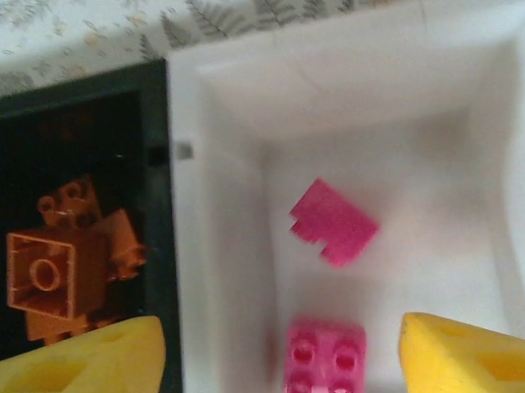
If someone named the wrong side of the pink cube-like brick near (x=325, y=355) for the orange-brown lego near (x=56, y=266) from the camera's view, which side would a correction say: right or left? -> left
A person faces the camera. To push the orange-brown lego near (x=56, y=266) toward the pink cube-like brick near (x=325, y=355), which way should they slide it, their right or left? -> left
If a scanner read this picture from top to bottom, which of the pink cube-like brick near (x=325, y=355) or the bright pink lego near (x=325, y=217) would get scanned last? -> the pink cube-like brick
